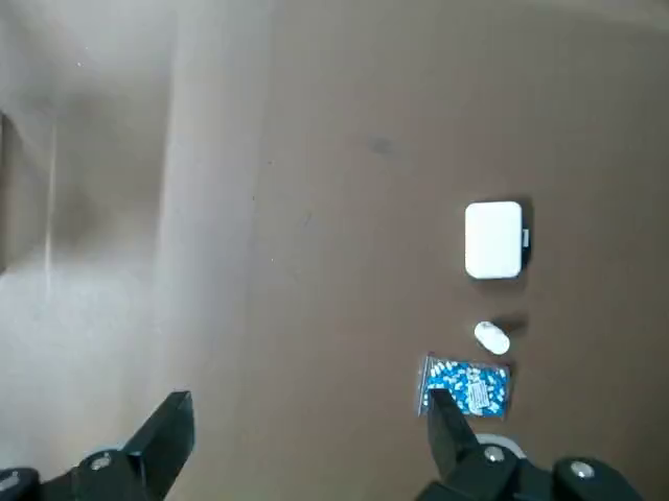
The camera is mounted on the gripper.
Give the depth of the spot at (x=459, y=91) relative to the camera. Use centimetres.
57.6 centimetres.
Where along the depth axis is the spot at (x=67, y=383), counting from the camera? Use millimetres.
625 millimetres.
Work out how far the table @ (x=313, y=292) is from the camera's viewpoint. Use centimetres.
61.1 centimetres.
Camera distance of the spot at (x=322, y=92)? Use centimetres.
57.4 centimetres.
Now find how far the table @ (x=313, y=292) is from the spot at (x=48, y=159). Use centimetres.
43.0 centimetres.
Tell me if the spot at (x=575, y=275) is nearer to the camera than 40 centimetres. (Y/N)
N.
